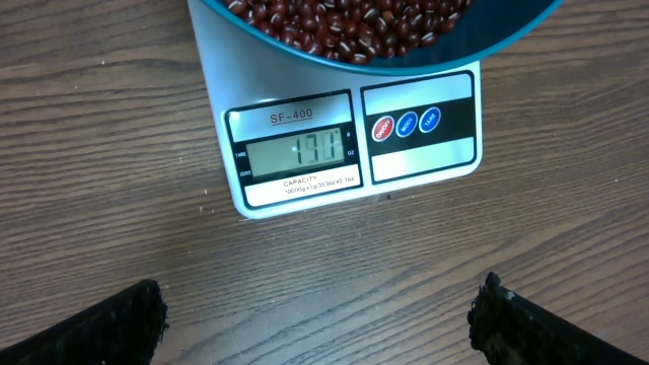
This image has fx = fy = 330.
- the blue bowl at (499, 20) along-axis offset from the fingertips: 2.5 inches.
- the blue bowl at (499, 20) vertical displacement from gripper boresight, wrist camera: Up by 2.9 inches.
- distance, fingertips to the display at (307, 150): 4.1 inches.
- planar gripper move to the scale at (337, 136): Right by 0.3 inches / up by 0.6 inches.
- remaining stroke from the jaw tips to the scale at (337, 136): 4.2 inches.
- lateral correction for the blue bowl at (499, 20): Right by 2.5 inches.
